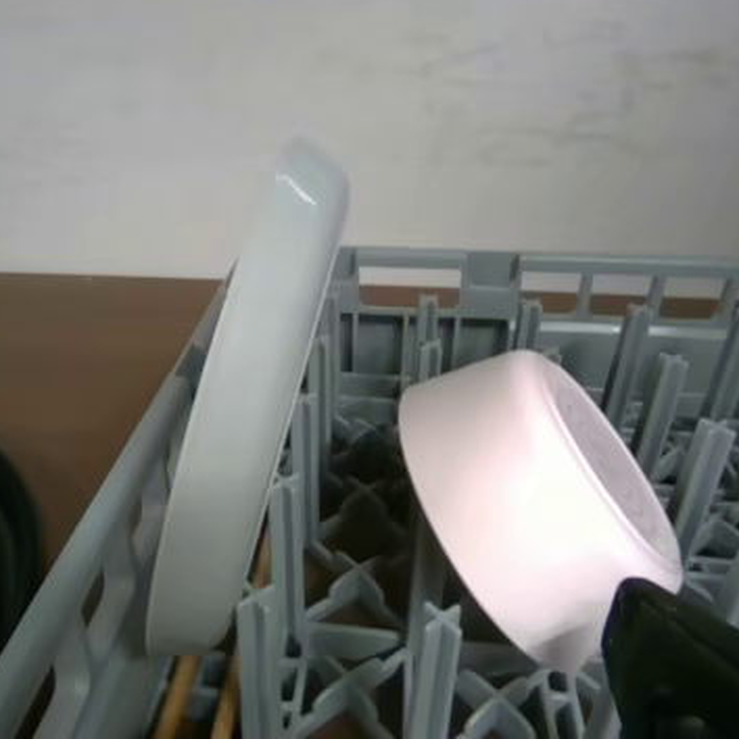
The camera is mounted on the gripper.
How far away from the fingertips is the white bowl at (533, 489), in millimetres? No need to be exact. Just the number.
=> 144
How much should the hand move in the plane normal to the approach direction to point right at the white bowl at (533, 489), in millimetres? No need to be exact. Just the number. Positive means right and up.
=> 82, -54
